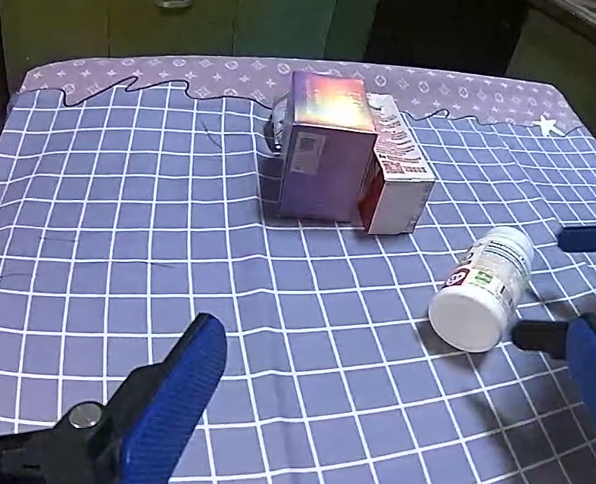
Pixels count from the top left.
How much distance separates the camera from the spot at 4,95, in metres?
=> 1.325 metres
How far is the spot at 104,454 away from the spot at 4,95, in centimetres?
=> 168.0 centimetres
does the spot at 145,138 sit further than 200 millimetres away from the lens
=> yep
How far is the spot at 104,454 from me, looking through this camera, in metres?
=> 0.075 metres
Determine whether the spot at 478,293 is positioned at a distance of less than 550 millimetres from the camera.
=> yep
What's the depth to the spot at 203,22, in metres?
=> 1.495 metres
